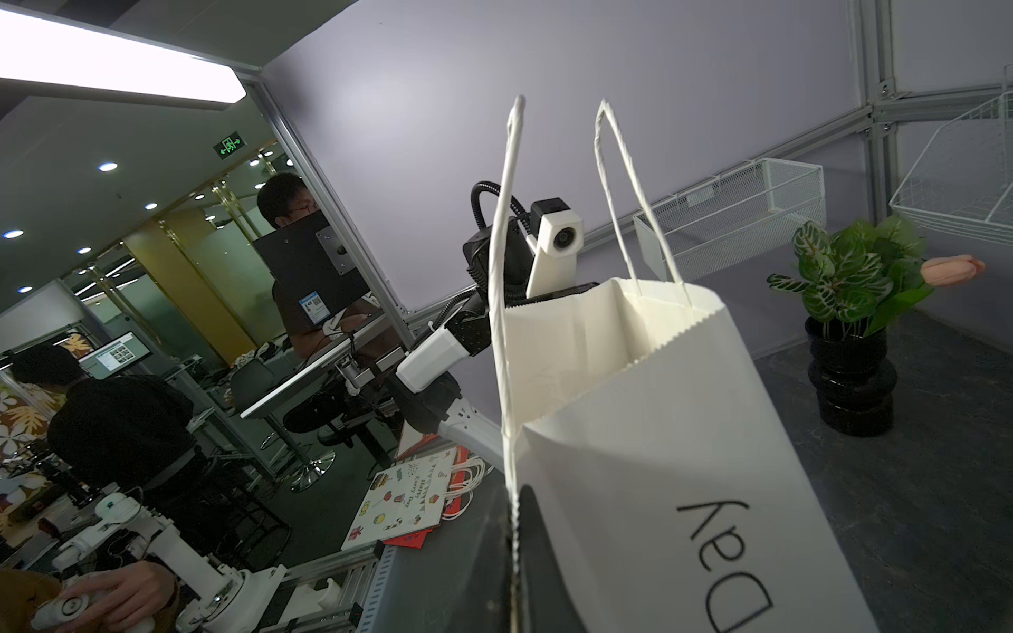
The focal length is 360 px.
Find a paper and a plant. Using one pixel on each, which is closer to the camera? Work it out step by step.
Paper: at (402, 504), depth ≈ 88.8 cm
Plant: at (860, 284), depth ≈ 46.8 cm
Compare the depths: 46.8 < 88.8
Closer: plant
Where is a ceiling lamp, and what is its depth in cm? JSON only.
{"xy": [89, 62], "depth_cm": 38.8}
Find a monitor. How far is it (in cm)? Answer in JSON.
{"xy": [114, 357], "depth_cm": 244.6}
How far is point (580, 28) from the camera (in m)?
0.625
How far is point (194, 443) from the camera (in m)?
2.139
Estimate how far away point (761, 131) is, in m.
0.673
